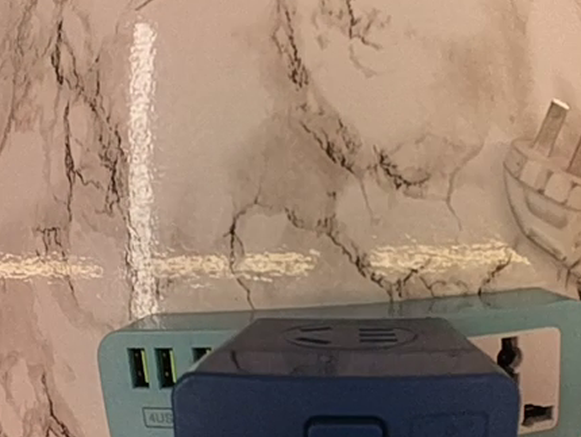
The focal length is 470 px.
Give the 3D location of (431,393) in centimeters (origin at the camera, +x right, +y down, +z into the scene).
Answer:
(2.1, 2.7, 6.5)

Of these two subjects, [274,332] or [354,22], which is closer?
[274,332]

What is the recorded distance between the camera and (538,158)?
14.5 cm

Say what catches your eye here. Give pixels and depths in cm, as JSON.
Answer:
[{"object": "teal power strip", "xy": [130, 380], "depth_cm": 13.2}, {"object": "dark blue cube plug", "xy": [346, 436], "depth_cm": 6.6}]

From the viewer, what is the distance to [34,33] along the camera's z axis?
17.3 cm

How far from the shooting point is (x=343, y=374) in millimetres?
70

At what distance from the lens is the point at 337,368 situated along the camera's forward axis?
0.07m

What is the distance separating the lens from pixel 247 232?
15.8cm

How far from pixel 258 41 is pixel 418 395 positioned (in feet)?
0.44

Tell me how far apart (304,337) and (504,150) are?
9.9 cm

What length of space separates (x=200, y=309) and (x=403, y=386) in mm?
106

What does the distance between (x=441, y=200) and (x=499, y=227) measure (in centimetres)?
2.2

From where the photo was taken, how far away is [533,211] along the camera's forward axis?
5.71 inches

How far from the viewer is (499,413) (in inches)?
2.53

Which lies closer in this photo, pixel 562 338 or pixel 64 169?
pixel 562 338

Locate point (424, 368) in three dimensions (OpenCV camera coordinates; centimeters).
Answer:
(2.2, 2.5, 7.1)

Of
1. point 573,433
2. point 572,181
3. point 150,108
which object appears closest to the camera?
point 573,433

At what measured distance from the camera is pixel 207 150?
0.16m
